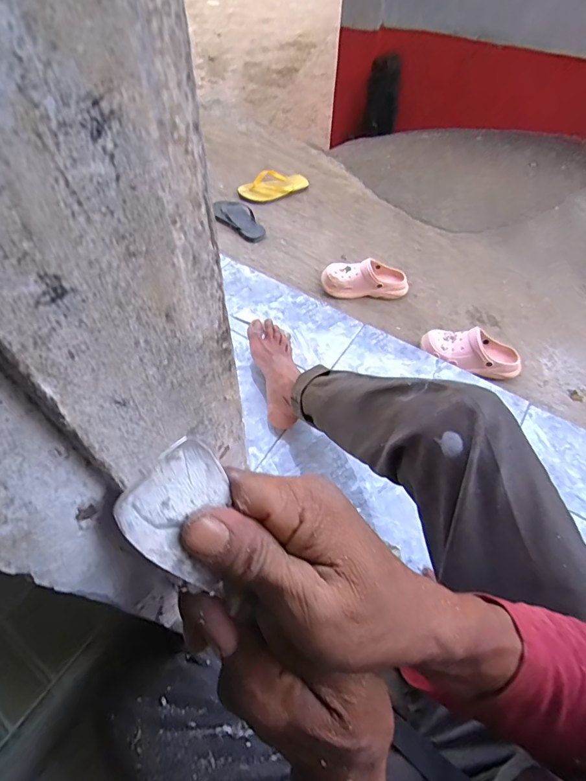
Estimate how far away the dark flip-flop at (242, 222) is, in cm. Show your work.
Edge pixels: (214, 202), (265, 237)
Real span ≈ 18.7 cm
Span in pixels = √((265 - 214)² + (237 - 202)²) = 62 px
Focal length ≈ 420 px
Distance from the camera = focal length × real span / span in pixels = 420 × 18.7 / 62 = 126.7 cm
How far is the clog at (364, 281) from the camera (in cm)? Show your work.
Edge pixels: (321, 279), (407, 279)
Real span ≈ 23.7 cm
Span in pixels = 407 - 321 = 86 px
Distance from the camera = focal length × real span / span in pixels = 420 × 23.7 / 86 = 115.7 cm
